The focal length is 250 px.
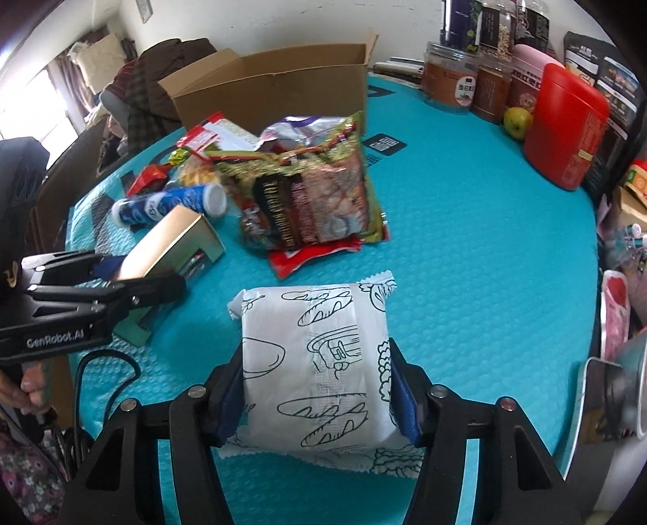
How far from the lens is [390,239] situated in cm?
17.0

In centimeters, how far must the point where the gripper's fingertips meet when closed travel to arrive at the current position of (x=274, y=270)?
6.3

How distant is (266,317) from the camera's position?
3.61 inches

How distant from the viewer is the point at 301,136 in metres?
0.175

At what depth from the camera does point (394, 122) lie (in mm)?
262

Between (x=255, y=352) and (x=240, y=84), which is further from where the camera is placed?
(x=240, y=84)

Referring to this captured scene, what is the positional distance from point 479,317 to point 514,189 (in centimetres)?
16.5

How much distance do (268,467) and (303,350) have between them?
84 millimetres

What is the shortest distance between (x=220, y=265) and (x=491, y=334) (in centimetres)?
19.2

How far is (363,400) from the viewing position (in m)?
0.075

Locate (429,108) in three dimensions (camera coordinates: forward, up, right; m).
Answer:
(0.288, 0.254, 0.168)

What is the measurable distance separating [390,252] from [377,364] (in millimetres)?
100

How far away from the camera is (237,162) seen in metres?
0.108

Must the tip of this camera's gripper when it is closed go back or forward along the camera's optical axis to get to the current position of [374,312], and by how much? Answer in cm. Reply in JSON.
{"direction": "back", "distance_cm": 3.6}

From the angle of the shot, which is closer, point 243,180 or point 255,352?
point 255,352

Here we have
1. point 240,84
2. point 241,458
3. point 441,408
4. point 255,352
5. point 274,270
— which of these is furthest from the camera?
point 240,84

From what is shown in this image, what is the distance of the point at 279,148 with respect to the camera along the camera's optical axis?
0.497 ft

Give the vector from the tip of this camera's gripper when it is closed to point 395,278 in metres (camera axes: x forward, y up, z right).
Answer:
(0.025, 0.035, 0.048)

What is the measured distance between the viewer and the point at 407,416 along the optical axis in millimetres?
68

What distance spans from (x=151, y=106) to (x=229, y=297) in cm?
81.3

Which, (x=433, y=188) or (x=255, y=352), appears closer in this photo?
(x=255, y=352)

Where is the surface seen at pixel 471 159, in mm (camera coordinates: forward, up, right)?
(216, 129, 169)

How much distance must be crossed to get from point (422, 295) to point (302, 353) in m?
0.096

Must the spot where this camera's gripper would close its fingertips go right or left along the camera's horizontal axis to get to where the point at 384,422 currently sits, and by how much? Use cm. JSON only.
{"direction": "right", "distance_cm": 2.2}

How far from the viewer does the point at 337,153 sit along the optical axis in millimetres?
104

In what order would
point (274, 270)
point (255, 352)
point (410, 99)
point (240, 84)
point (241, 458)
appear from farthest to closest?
point (410, 99) > point (240, 84) > point (274, 270) > point (241, 458) > point (255, 352)

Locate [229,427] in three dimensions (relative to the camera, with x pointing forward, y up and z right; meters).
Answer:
(0.065, -0.048, -0.029)
